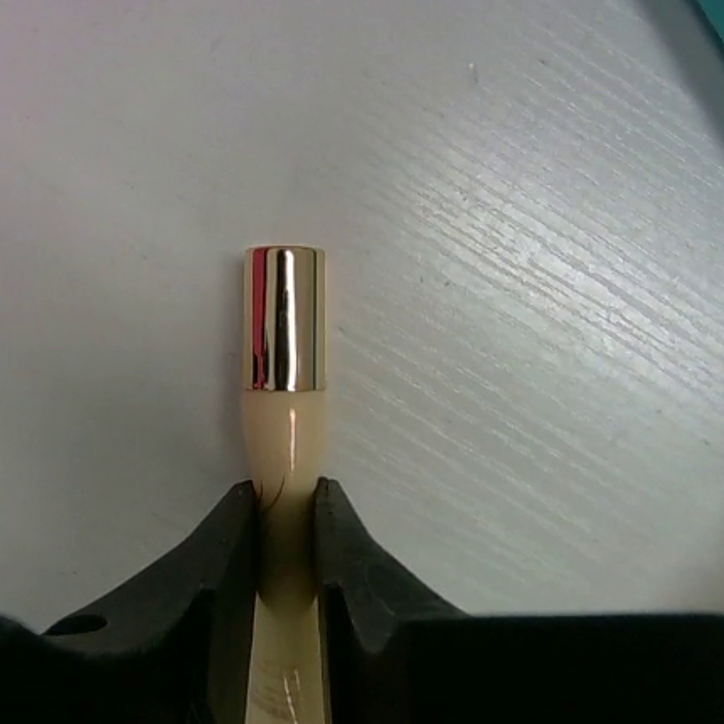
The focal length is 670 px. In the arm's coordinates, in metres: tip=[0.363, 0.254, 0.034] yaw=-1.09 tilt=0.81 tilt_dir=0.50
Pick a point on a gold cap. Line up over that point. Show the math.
Gold cap: pixel (283, 276)
Going straight down, the gripper lands at: (288, 495)
Gap right in the picture ≈ 0.000 m
Gap up in the picture ≈ 0.048 m
Picture right, in the arm's axes = (cos(yaw), sin(yaw)) = (cos(-1.09), sin(-1.09)) = (0.462, -0.887)
Picture up, in the arm's axes = (-sin(yaw), cos(yaw)) = (0.887, 0.462)
Move = gap right · picture right + gap up · picture up = 0.000 · (0.462, -0.887) + 0.048 · (0.887, 0.462) = (0.043, 0.022) m
Target = tip + move = (0.363, 0.254) + (0.043, 0.022) = (0.406, 0.276) m
Length of the move = √(0.043² + 0.022²) = 0.048 m
Lined up already (within 0.02 m)? 0.048 ≥ 0.02, so no
